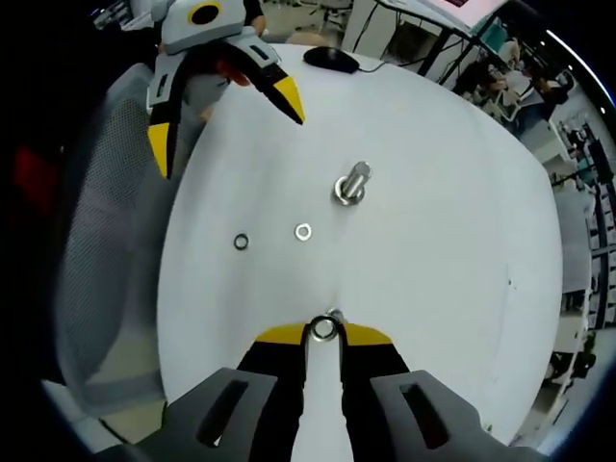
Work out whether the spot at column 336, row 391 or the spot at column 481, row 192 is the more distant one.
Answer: spot at column 481, row 192
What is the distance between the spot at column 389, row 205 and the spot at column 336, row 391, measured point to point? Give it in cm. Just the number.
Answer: 24.5
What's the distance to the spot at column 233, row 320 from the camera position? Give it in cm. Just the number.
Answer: 20.3
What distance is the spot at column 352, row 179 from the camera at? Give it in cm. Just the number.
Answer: 19.3
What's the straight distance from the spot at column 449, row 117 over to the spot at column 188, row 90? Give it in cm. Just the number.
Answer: 83.6
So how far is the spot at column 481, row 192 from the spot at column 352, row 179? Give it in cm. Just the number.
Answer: 28.7
